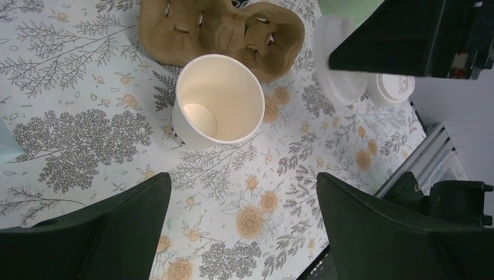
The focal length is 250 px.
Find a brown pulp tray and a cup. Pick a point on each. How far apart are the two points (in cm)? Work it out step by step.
Brown pulp tray: at (189, 28), depth: about 34.2 cm
Cup: at (218, 108), depth: about 32.4 cm
Gap in the image plane: about 11.9 cm
Depth gap = 34.2 - 32.4 = 1.8 cm
Straight-line distance = sqrt(gap in the image plane^2 + depth gap^2) = sqrt(11.9^2 + 1.8^2) = 12.0 cm
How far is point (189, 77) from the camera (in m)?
0.25
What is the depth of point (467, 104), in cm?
57.7
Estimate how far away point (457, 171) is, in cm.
61.3
